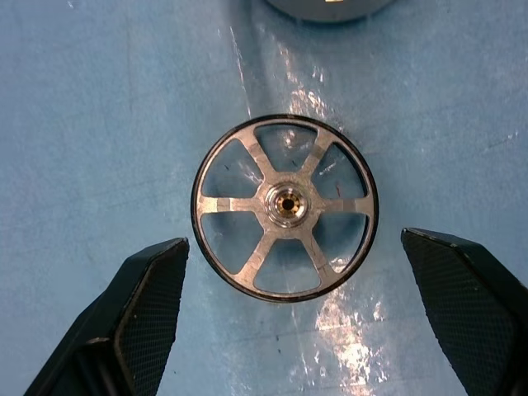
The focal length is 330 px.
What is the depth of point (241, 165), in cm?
16.3
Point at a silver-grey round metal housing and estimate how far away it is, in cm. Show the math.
Location: (286, 204)
Edges: (191, 208), (378, 208)
Span in the image = 378 − 191 = 187 px
Physical span ≈ 8.4 cm
Depth = focal length × physical span ÷ span in the image = 330 × 8.4 ÷ 187 = 14.8 cm
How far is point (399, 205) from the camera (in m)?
0.16
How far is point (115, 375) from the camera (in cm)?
6.1
